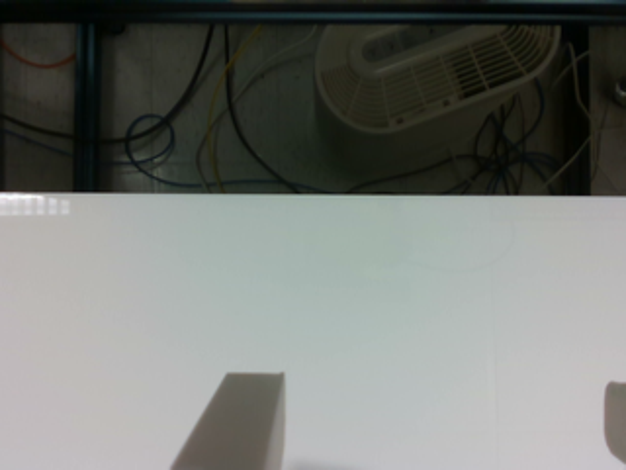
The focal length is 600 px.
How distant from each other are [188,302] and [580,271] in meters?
0.291

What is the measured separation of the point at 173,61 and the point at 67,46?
26.2 centimetres

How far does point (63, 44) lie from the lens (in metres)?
1.495

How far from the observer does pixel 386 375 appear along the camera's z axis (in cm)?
44.2

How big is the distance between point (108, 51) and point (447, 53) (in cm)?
88.1

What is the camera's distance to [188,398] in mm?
443

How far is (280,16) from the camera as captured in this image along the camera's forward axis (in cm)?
49.6

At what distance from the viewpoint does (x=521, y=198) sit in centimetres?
45.2

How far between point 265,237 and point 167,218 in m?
0.075

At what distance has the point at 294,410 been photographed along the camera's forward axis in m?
0.442

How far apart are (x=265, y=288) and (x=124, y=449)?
0.509 feet

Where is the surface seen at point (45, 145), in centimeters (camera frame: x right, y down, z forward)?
(-65.5, -21.5, 147.6)

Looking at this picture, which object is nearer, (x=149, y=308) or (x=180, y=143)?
(x=149, y=308)

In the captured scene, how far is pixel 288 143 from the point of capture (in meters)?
1.471

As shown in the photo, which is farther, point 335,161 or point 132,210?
point 335,161

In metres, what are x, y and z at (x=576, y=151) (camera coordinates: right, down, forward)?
(0.632, -0.199, 1.462)

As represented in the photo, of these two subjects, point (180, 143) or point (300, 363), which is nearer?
point (300, 363)

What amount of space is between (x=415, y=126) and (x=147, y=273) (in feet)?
2.312

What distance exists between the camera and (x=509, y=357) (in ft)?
1.448

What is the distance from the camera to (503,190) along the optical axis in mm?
1470

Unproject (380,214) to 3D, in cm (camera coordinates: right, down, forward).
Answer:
(5.0, -1.5, 45.1)
